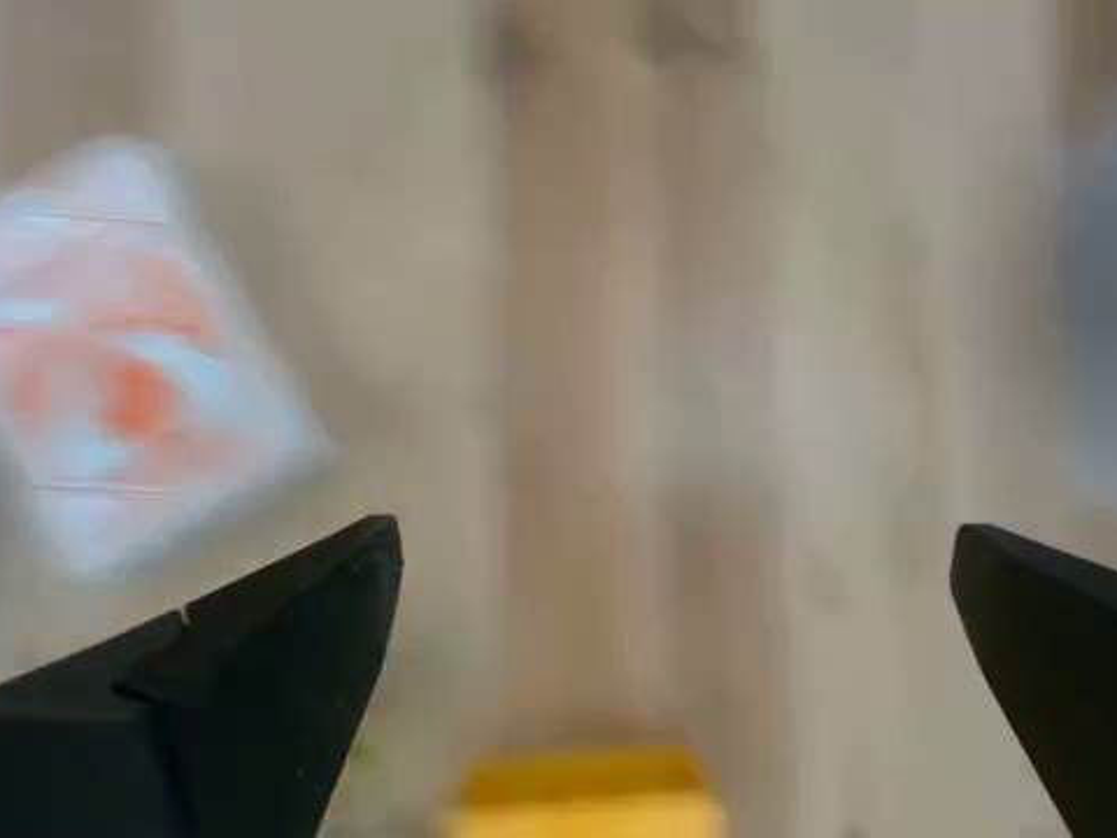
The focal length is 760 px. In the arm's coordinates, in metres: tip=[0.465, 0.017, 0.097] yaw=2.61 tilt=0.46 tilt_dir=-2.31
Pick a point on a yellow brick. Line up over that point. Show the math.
Yellow brick: pixel (573, 790)
Going straight down, the gripper lands at: (611, 520)
Offset right in the picture ≈ -0.010 m
Offset up in the picture ≈ -0.065 m
Picture right, in the arm's axes = (cos(yaw), sin(yaw)) = (cos(2.61), sin(2.61)) = (-0.862, 0.507)
Picture up, in the arm's axes = (-sin(yaw), cos(yaw)) = (-0.507, -0.862)
Move = offset right · picture right + offset up · picture up = -0.010 · (-0.862, 0.507) + (-0.065) · (-0.507, -0.862) = (0.042, 0.051) m
Goal = tip + move = (0.465, 0.017) + (0.042, 0.051) = (0.507, 0.068) m
Distance to move = √(0.042² + 0.051²) = 0.066 m
Already lined up (within 0.02 m)? 0.066 ≥ 0.02, so no
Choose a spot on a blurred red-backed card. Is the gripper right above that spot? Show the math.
Blurred red-backed card: pixel (98, 382)
Going straight down, the gripper lands at: (611, 520)
Offset right in the picture ≈ -0.128 m
Offset up in the picture ≈ 0.035 m
Picture right, in the arm's axes = (cos(yaw), sin(yaw)) = (cos(2.61), sin(2.61)) = (-0.862, 0.507)
Picture up, in the arm's axes = (-sin(yaw), cos(yaw)) = (-0.507, -0.862)
Move = offset right · picture right + offset up · picture up = -0.128 · (-0.862, 0.507) + 0.035 · (-0.507, -0.862) = (0.093, -0.095) m
Goal = tip + move = (0.465, 0.017) + (0.093, -0.095) = (0.558, -0.078) m
Distance to move = √(0.093² + (-0.095)²) = 0.133 m
Lined up (within 0.02 m)? 0.133 ≥ 0.02, so no
